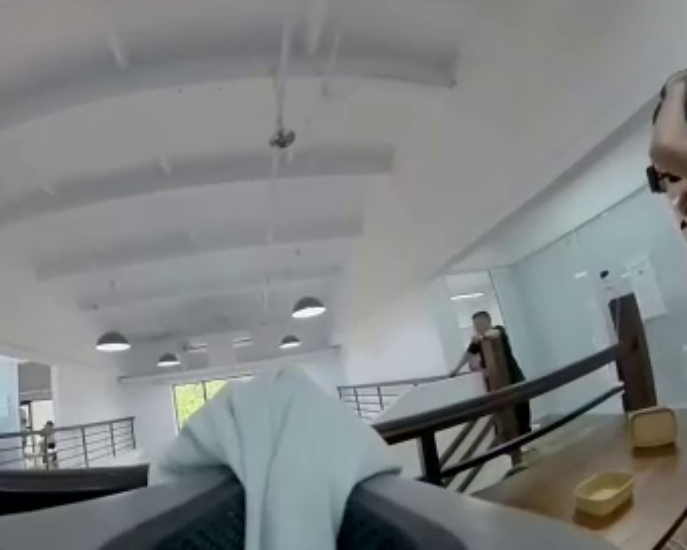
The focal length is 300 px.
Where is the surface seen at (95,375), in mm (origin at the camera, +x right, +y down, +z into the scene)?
(-5035, 1950, 4727)

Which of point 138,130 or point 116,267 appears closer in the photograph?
point 138,130

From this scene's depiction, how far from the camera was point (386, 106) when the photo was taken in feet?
10.414

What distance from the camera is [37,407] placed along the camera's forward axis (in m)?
3.431

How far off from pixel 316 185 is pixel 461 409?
3.613 meters

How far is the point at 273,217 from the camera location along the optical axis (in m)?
4.547

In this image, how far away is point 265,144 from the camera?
3304 mm

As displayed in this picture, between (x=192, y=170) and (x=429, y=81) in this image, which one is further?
(x=192, y=170)

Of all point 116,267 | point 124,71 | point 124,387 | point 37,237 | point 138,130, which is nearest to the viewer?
point 124,71

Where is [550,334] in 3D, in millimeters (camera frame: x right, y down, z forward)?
(3072, 781, 4125)

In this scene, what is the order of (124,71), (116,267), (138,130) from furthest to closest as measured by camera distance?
(116,267) → (138,130) → (124,71)

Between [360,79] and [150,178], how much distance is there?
2.570 meters

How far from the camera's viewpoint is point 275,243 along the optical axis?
4.909 meters

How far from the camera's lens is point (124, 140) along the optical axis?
256.6cm

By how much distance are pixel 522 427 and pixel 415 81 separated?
11.899 ft

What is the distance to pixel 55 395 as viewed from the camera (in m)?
3.572

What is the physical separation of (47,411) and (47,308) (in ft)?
6.343

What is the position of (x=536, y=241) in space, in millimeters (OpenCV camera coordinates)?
(2555, -487, 3851)

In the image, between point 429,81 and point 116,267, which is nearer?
point 429,81

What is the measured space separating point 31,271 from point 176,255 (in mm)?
2608

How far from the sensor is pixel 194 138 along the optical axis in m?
2.912

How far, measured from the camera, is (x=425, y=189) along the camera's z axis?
3.663 metres

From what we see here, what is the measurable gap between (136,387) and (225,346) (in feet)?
7.713
